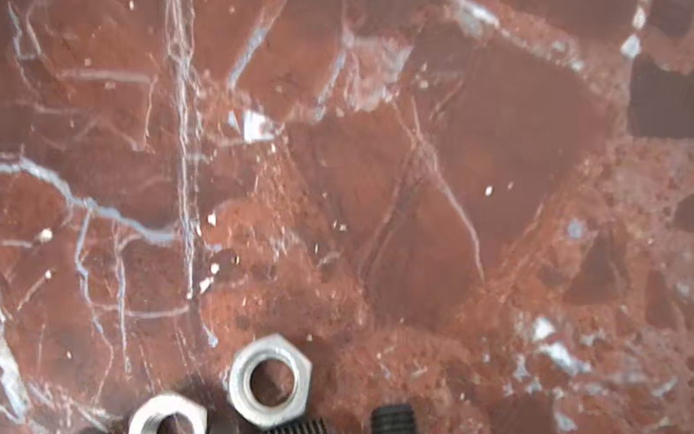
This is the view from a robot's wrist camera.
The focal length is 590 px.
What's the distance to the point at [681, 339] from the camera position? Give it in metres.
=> Depth: 0.178 m.
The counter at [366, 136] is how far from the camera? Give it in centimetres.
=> 20.0 cm.
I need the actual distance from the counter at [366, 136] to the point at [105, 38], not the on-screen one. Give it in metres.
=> About 0.101 m, straight-line.
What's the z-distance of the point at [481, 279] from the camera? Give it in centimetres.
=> Depth: 18.4 cm.
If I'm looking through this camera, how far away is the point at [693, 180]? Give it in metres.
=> It's roughly 0.192 m from the lens.
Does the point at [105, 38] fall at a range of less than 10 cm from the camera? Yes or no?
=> no
